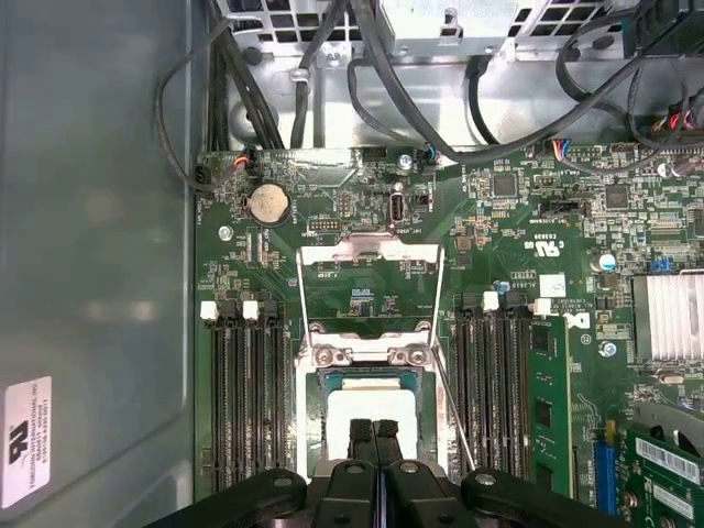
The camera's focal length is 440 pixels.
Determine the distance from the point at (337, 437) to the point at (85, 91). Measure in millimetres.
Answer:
176
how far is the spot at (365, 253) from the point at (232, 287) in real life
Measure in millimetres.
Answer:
71
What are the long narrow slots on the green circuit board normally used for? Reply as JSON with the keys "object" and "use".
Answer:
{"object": "memory slots", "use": "holding memory modules and connecting them to the board"}
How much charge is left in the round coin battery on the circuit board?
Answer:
I can't tell how much charge the battery has left from a photo.
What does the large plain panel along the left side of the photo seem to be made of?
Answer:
It seems to be made of grey sheet metal.
